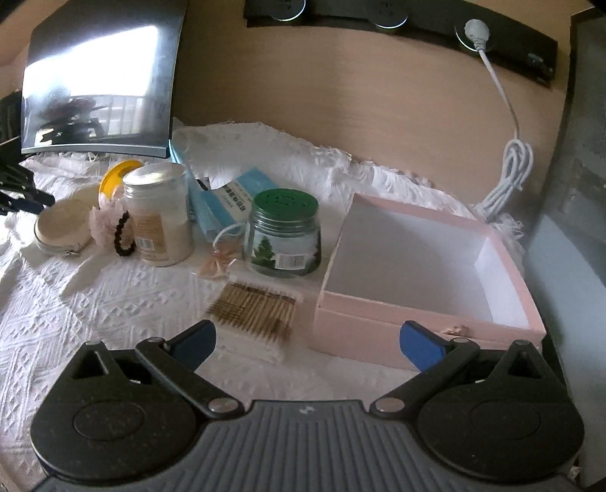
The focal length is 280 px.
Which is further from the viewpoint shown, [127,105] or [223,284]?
[127,105]

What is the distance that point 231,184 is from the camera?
0.35m

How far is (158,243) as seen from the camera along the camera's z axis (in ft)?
0.91

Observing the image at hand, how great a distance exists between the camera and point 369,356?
8.41 inches

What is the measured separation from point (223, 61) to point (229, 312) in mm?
431

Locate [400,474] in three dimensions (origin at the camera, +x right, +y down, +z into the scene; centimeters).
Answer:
(1.6, 3.8, 3.5)

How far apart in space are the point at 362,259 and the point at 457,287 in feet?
0.41

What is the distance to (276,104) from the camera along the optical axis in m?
0.41

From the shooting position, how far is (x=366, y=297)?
28.5cm

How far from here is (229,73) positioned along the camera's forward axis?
1.329ft

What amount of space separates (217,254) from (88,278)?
0.538ft

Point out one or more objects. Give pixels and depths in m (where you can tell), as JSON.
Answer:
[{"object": "pink scrunchie", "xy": [104, 221], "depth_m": 0.281}, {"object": "clear jar", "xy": [161, 216]}, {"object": "pink box", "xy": [379, 329], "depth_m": 0.196}, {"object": "green-lidded jar", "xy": [284, 235], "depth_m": 0.257}, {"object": "cream pouch", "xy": [61, 227]}]

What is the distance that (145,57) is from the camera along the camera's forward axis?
295 millimetres

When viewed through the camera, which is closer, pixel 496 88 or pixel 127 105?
pixel 496 88

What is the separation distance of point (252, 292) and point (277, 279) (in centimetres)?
3.3

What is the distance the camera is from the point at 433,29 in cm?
26.7

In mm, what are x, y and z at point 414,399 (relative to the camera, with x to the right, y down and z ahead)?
(25, 34, 57)

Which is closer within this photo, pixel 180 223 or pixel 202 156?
pixel 180 223
